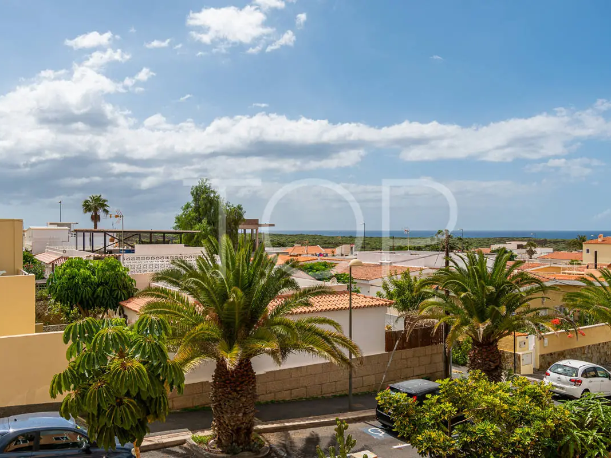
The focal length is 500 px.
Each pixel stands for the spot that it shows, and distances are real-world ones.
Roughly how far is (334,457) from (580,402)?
18.0 feet

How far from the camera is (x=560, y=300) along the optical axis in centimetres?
2896

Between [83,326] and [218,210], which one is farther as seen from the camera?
[218,210]

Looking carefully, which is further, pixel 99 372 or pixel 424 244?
pixel 424 244

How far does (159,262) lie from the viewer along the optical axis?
2694 cm

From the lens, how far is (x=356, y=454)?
37.8 ft

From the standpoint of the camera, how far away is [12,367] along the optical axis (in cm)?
1299

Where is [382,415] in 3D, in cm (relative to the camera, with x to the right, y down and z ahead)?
(231, 558, 1486)

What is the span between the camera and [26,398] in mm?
13132

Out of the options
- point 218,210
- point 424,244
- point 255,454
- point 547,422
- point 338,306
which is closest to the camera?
point 547,422

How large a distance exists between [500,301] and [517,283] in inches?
44.2

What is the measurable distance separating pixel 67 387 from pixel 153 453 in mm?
4839

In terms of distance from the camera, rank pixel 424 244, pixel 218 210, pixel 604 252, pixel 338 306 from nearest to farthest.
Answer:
pixel 338 306 < pixel 424 244 < pixel 218 210 < pixel 604 252

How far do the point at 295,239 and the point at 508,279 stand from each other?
9333 millimetres

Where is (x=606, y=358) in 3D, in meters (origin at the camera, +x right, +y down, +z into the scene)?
(16.51, 7.09, 26.88)

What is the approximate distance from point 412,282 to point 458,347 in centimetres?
651

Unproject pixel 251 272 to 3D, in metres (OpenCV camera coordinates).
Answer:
(-1.42, 1.13, 13.11)

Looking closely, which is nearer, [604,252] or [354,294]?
[354,294]

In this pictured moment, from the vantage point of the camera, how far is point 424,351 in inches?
834

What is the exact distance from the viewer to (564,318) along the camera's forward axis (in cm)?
1870

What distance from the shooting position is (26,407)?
13.1 m

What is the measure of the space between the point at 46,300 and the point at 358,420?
59.8ft

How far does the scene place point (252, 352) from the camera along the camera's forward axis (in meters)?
12.4
